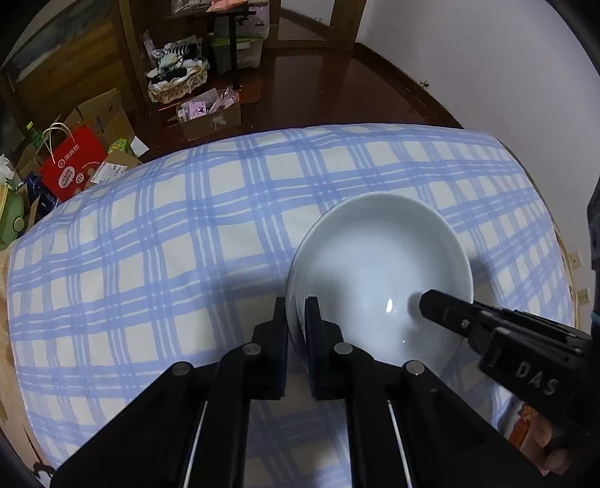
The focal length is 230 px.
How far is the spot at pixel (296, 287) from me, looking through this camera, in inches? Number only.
5

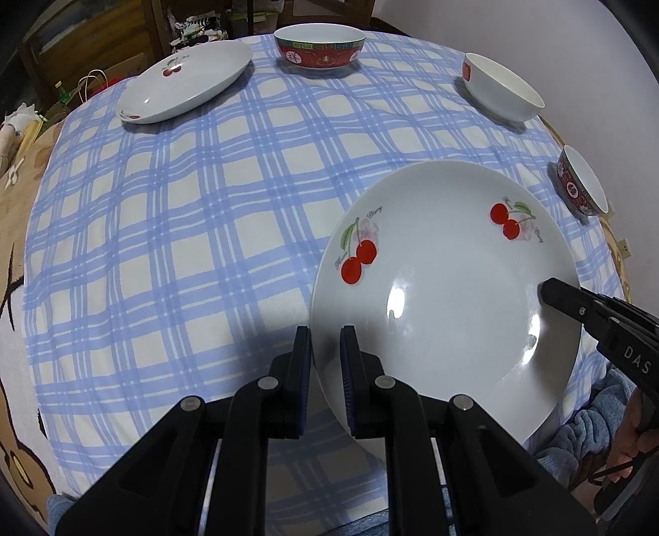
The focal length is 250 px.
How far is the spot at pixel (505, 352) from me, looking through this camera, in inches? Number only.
5

